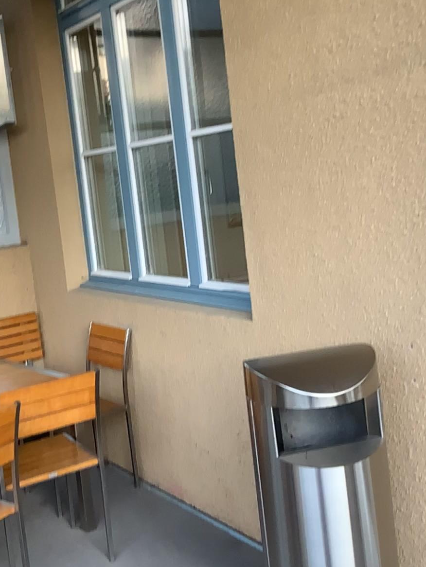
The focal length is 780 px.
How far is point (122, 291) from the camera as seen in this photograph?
4.22 meters

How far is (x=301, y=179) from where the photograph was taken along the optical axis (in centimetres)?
284

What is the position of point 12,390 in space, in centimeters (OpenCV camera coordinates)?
(-84, 45, 327)

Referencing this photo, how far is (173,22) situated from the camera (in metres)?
3.60

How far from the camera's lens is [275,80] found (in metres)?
2.85

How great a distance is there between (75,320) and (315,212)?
93.0 inches

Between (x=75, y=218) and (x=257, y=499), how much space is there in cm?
273

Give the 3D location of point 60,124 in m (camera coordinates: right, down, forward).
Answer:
(-0.93, -0.97, 4.67)

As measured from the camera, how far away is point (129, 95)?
164 inches

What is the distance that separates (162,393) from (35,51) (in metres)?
2.27

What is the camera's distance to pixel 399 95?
7.85 feet

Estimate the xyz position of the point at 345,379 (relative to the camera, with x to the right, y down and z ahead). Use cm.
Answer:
(37, 27, 222)

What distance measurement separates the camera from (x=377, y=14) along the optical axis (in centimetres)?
240

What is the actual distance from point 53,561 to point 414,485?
170cm

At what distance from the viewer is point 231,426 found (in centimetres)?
345

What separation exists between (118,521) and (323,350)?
1.95 meters

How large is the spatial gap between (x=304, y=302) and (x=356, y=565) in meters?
0.99

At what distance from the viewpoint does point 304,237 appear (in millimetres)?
2876
